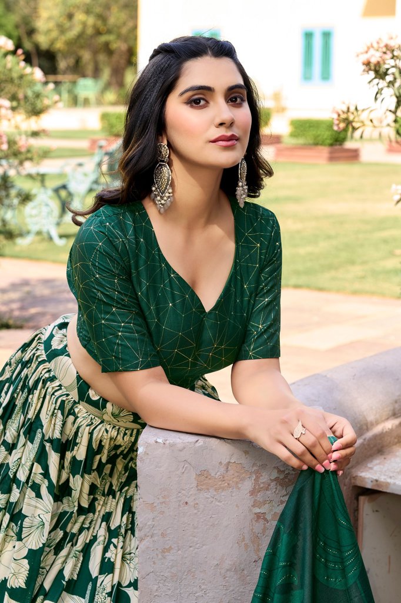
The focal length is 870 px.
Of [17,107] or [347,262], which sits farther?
[347,262]

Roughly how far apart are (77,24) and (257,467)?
37023 mm

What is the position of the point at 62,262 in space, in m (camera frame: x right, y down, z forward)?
(-1.47, -0.41, 9.30)

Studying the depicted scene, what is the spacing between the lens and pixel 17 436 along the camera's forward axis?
2.34m

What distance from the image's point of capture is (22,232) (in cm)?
1079

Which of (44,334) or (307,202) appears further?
(307,202)

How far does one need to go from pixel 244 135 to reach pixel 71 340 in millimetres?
698

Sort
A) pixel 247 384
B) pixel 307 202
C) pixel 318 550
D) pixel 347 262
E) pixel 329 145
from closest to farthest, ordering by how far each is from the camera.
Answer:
pixel 318 550
pixel 247 384
pixel 347 262
pixel 307 202
pixel 329 145

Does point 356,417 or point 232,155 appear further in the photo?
point 356,417

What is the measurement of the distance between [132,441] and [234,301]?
45cm

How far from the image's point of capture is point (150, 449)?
6.28 ft

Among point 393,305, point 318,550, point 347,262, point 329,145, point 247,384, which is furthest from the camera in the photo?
point 329,145

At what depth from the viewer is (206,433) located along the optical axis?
1936mm

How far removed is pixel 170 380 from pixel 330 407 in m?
0.46

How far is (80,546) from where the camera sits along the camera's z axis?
7.13ft

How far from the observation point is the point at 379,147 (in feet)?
66.1

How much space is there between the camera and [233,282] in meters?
2.20

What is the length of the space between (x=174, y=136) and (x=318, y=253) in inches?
298

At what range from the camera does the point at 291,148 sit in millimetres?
19219

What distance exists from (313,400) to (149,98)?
2.99 ft

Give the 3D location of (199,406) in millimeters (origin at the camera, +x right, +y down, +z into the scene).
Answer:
(-3, 234, 1944)

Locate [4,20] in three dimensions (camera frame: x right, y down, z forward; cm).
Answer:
(-884, -1263, 3938)

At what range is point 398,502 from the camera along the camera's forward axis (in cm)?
248
